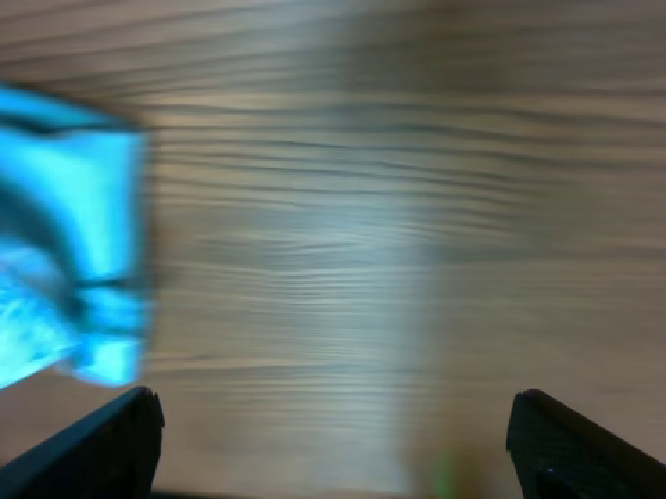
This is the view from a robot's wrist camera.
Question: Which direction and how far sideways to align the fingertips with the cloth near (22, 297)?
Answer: 16.0 cm to the left.

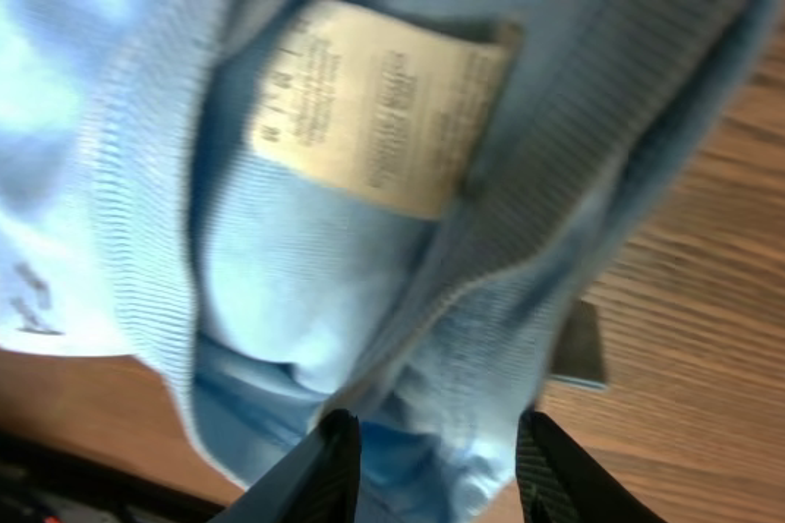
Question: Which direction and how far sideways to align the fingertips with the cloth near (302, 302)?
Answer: 2.9 cm to the left.

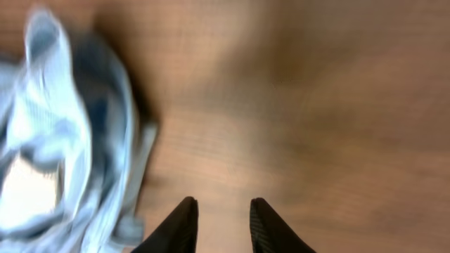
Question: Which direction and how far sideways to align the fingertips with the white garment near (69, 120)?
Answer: 9.6 cm to the left.

